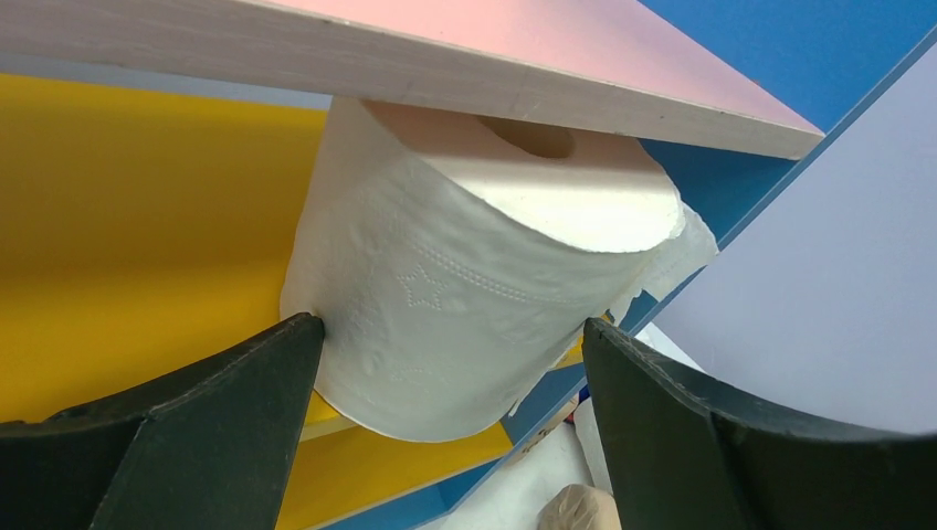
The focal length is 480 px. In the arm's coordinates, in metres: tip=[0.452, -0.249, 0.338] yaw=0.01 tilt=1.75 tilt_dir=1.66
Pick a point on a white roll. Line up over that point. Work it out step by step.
White roll: at (456, 264)
Where the gripper would land: (449, 325)
Offset right in the image ≈ -0.012 m
Offset up in the image ≈ -0.019 m, ignoring height (the point only appears above the landing spot because of the viewpoint)
Image right, in the arm's axes = (cos(yaw), sin(yaw)) = (cos(0.01), sin(0.01)) = (1.000, 0.010)
Image up, in the arm's axes = (-sin(yaw), cos(yaw)) = (-0.010, 1.000)
Move = offset right × image right + offset up × image up = -0.012 × (1.000, 0.010) + (-0.019) × (-0.010, 1.000) = (-0.012, -0.019) m
Goal = tip + move = (0.452, -0.249) + (-0.012, -0.019) = (0.440, -0.268) m
Length of the move = √((-0.012)² + (-0.019)²) = 0.022 m
Already lined up (within 0.02 m)? 0.022 ≥ 0.02, so no
